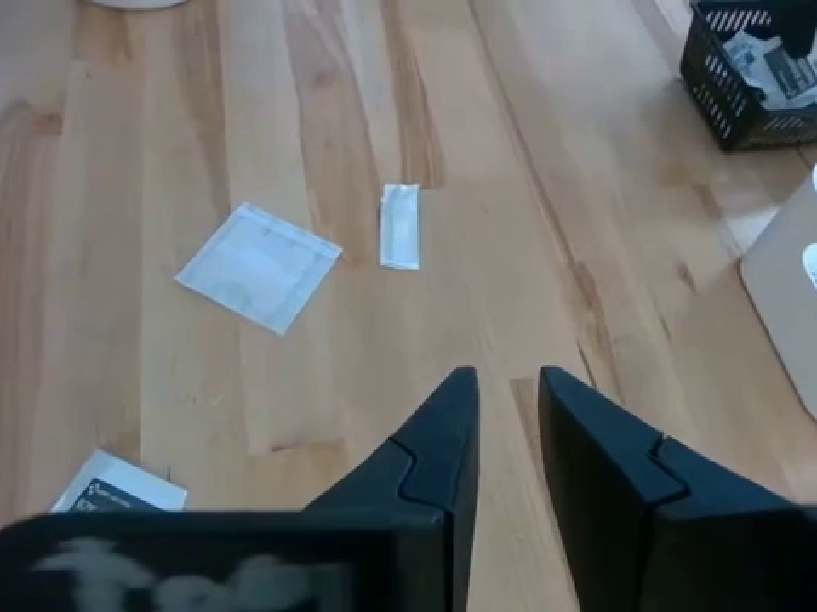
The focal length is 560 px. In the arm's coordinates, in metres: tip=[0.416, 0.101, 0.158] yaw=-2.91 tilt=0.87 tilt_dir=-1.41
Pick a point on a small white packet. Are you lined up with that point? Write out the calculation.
Small white packet: at (399, 213)
Spot straight below the gripper: (460, 520)
Offset right in the picture ≈ -0.039 m
Offset up in the picture ≈ 0.170 m
Picture right, in the arm's axes = (cos(yaw), sin(yaw)) = (cos(-2.91), sin(-2.91)) = (-0.973, -0.230)
Picture up, in the arm's axes = (-sin(yaw), cos(yaw)) = (0.230, -0.973)
Move = offset right × picture right + offset up × picture up = -0.039 × (-0.973, -0.230) + 0.170 × (0.230, -0.973) = (0.077, -0.156) m
New position = tip + move = (0.416, 0.101) + (0.077, -0.156) = (0.493, -0.055) m
Distance to move = √(0.077² + (-0.156)²) = 0.174 m
Lined up (within 0.02 m)? 0.174 ≥ 0.02, so no
